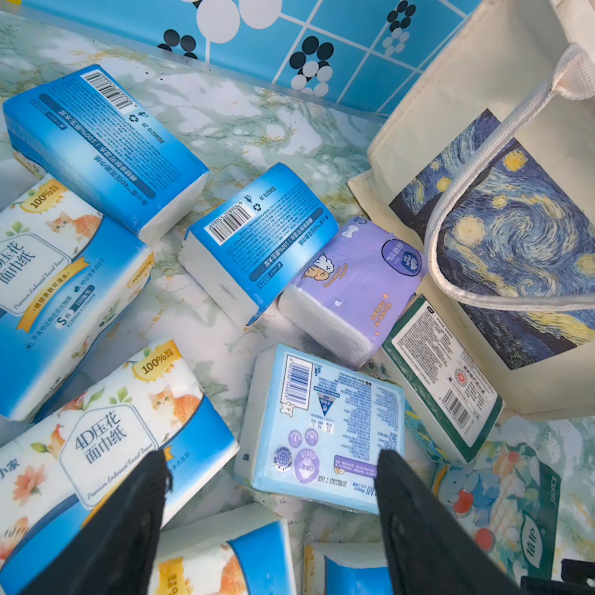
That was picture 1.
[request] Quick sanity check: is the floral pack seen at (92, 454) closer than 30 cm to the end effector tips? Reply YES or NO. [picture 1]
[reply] YES.
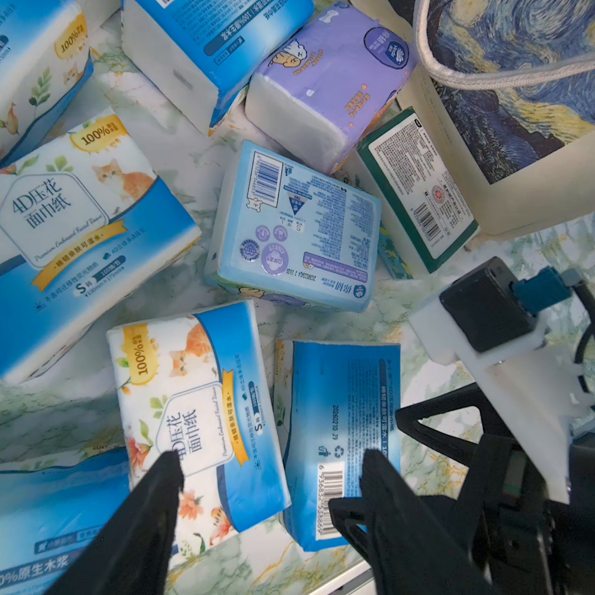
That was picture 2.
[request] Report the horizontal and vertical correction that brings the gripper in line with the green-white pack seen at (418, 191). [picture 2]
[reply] Needs 14.8 cm right and 1.4 cm up to point at the green-white pack seen at (418, 191).
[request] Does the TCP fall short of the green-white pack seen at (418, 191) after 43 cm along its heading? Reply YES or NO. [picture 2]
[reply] NO.
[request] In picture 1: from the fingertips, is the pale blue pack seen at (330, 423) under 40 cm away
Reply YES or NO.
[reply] YES.
